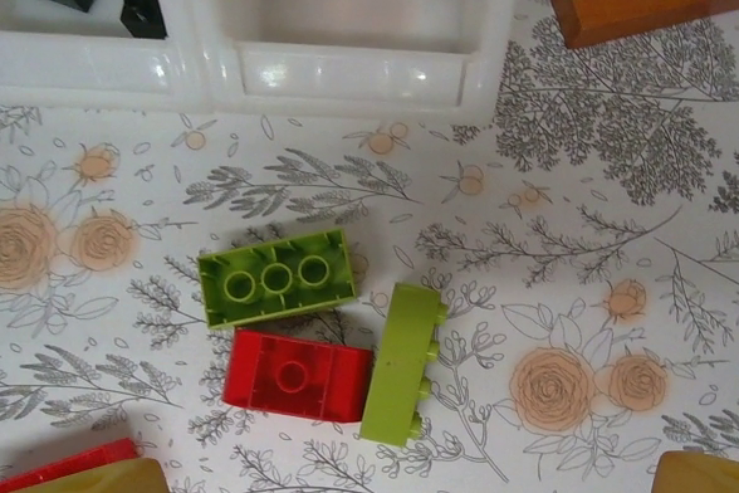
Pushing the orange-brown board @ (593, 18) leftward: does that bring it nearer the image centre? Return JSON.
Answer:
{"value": "yes"}
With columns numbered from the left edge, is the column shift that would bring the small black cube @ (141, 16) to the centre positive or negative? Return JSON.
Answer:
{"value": "positive"}
